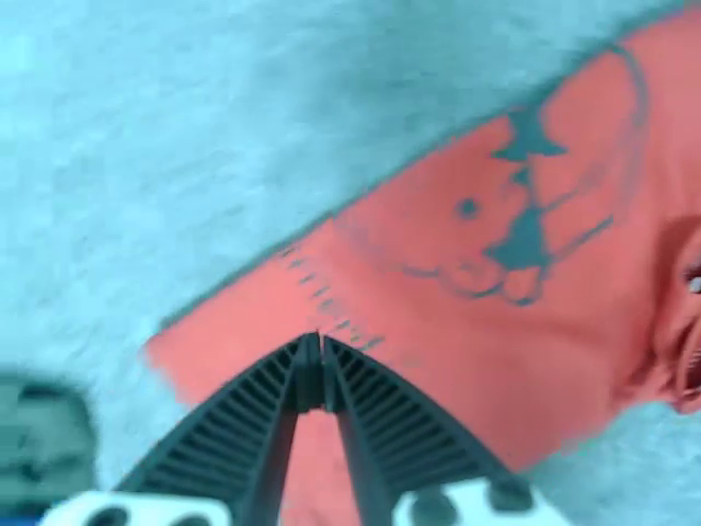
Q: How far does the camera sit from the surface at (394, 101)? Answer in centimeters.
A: Approximately 22.0 cm.
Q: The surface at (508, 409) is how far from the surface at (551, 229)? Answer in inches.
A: Approximately 3.4 in.
